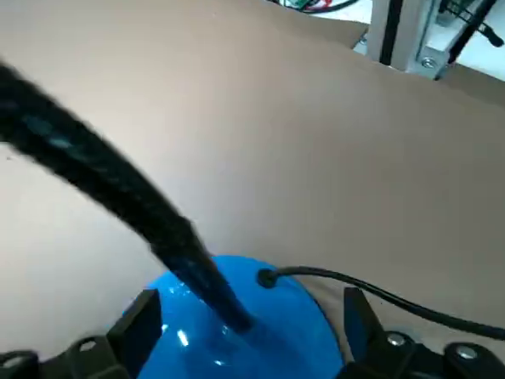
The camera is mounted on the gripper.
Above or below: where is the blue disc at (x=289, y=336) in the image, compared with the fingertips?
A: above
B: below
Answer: B
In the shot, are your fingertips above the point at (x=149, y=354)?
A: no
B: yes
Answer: B
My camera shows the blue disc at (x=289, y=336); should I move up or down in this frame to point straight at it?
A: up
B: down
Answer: B
